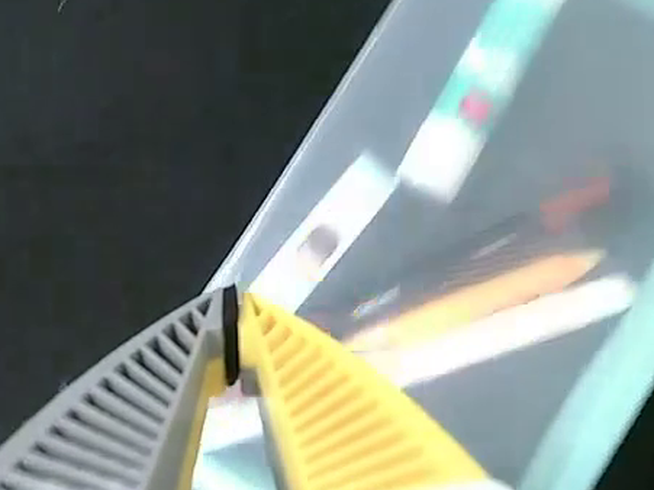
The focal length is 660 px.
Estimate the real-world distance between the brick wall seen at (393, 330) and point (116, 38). can't see any brick wall
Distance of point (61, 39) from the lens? about 0.215 meters
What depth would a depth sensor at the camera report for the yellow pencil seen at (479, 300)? about 0.212 meters
